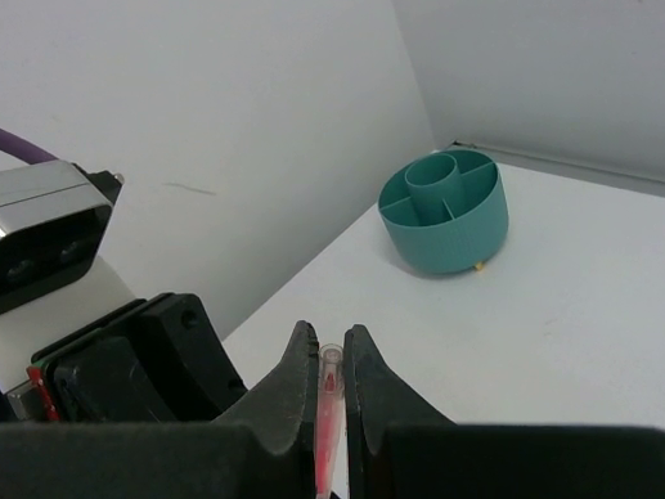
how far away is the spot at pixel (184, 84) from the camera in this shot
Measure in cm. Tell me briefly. The spot at pixel (184, 84) is at a depth of 65.5 cm.
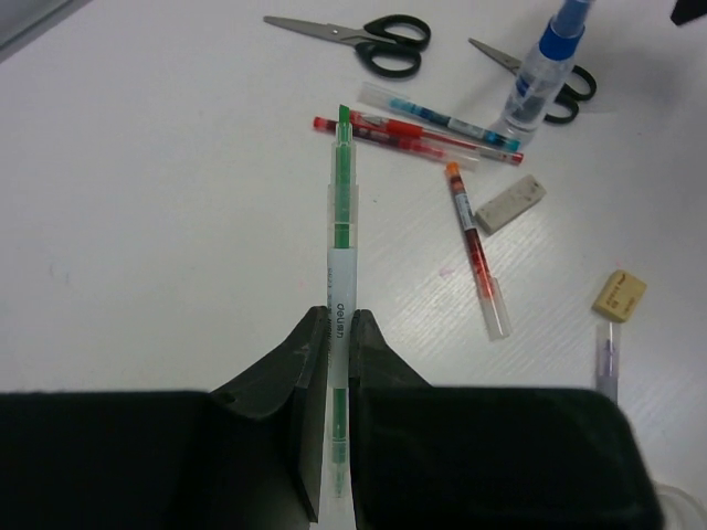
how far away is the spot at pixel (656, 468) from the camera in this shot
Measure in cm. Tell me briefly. The spot at pixel (656, 468) is at a depth of 28.1 cm.
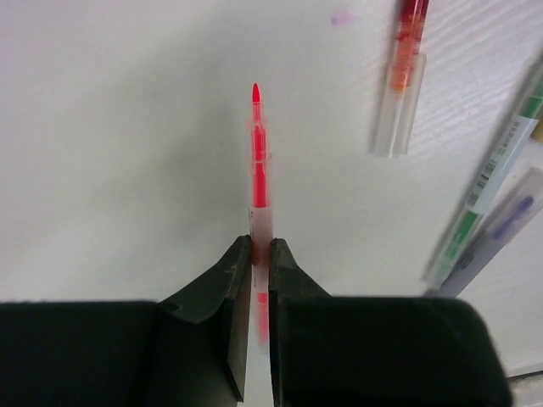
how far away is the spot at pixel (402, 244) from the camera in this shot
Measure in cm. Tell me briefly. The spot at pixel (402, 244) is at a depth of 18.4 cm.
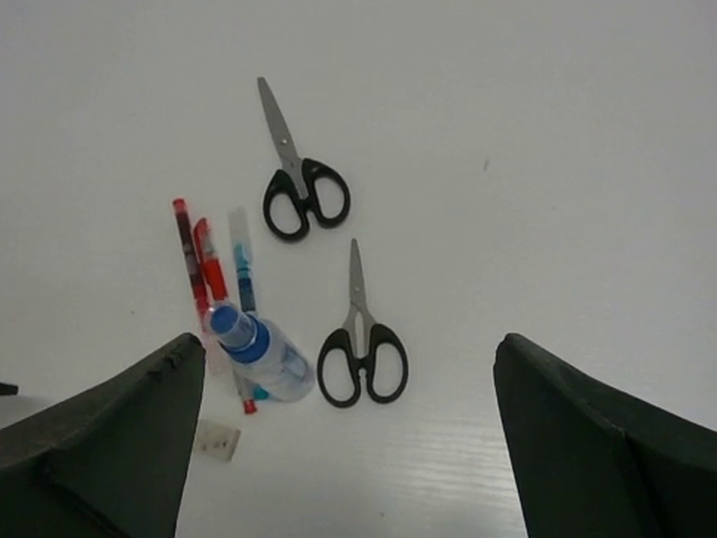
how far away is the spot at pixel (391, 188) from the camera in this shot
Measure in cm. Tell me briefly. The spot at pixel (391, 188) is at a depth of 42.4 cm.
